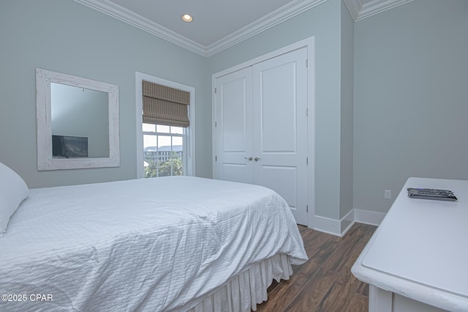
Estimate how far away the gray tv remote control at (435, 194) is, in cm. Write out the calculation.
Edges: (407, 192), (455, 195)
Real size across the line of sight ~ 24.6 cm
Apparent size = sqrt((455 - 407)**2 + (195 - 192)**2) = 48 px
Focal length ~ 200 px
Distance from the camera = focal length * real size / apparent size = 200 * 24.6 / 48 = 102.5 cm
